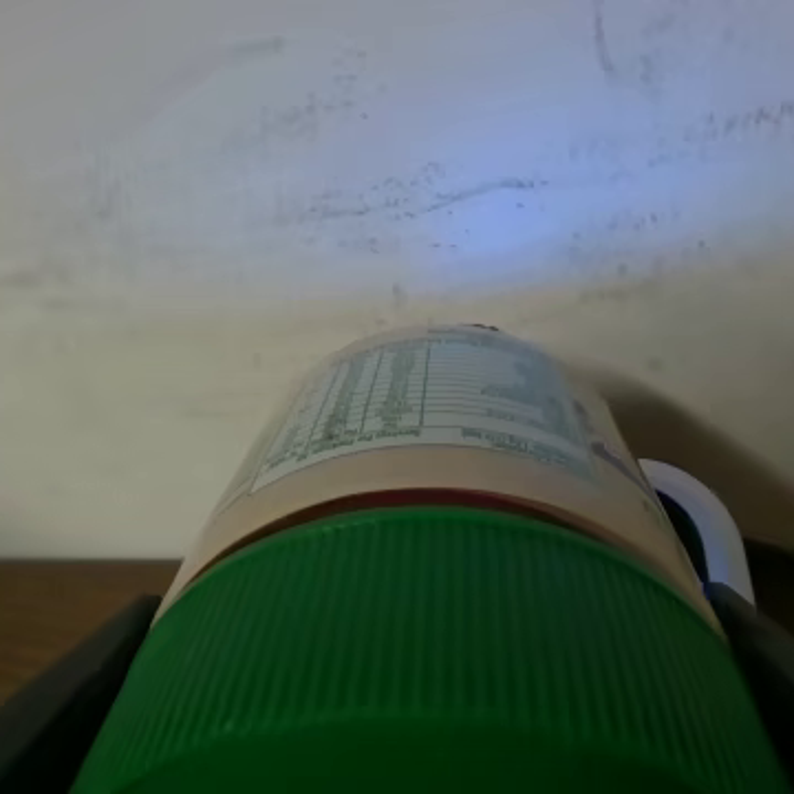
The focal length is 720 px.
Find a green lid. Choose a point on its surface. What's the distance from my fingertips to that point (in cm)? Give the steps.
Where the fingertips would meet: at (419, 656), depth ≈ 9.5 cm
Green lid: at (420, 649), depth ≈ 5.5 cm
Forward = object depth - fingertip depth = 5.5 - 9.5 = -4.0 cm
Right of the fingertips ≈ 0.0 cm
Down from the fingertips ≈ -1.5 cm
Straight-line distance = sqrt(forward^2 + right^2 + down^2) = sqrt((-4.0)^2 + 0.0^2 + (-1.5)^2) = 4.3 cm
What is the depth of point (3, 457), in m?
0.291
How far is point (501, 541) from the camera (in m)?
0.066
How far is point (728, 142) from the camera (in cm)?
14.2
